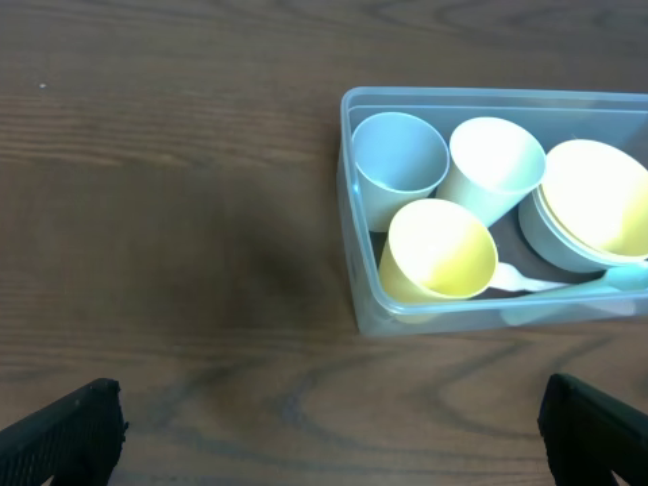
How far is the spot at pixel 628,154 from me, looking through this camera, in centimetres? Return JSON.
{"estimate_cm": 42.9}

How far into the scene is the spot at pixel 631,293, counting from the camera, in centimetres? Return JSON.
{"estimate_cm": 30.6}

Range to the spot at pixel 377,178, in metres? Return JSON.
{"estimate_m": 0.406}

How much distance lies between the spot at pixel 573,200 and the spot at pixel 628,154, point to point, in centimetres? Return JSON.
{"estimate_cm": 8.0}

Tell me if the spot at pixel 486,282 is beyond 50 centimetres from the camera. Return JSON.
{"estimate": false}

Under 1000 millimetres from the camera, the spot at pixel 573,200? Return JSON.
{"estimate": true}

